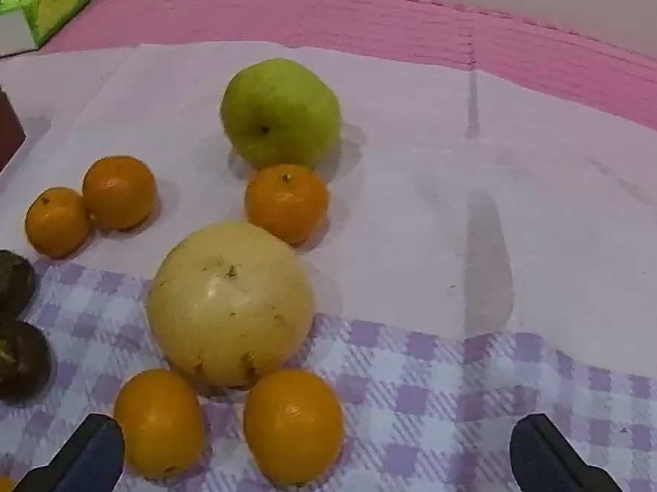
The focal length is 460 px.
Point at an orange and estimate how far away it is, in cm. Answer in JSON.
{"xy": [292, 410], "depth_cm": 14.5}
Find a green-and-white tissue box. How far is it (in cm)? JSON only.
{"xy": [14, 25], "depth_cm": 36.6}
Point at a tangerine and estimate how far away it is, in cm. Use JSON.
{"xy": [118, 184], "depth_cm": 20.5}
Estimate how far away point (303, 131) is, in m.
0.21
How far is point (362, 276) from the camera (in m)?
0.21
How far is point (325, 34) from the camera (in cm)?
37.1
